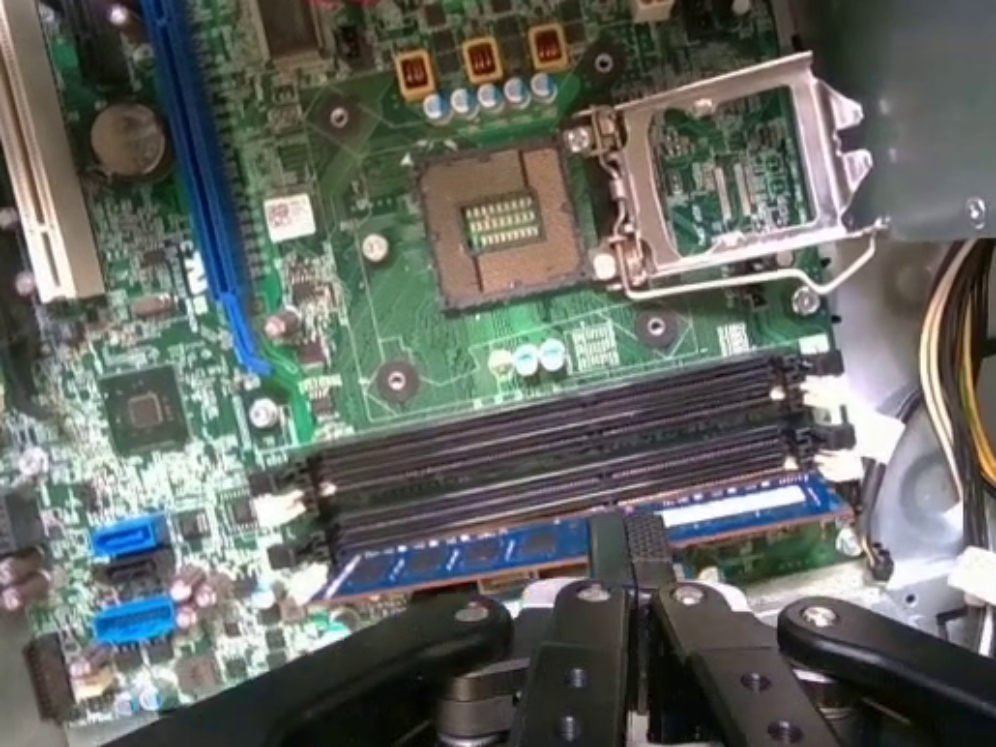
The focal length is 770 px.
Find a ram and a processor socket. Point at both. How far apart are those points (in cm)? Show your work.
Ram: at (525, 556), depth ~ 19.2 cm
Processor socket: at (503, 223), depth ~ 21.5 cm
Offset in the image plane ~ 8.6 cm
Depth offset = 21.5 - 19.2 = 2.3 cm
Distance = sqrt(offset in the image plane**2 + depth offset**2) = sqrt(8.6**2 + 2.3**2) = 8.9 cm
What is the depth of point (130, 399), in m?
0.215
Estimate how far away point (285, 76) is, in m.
0.211
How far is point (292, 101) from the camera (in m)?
0.212
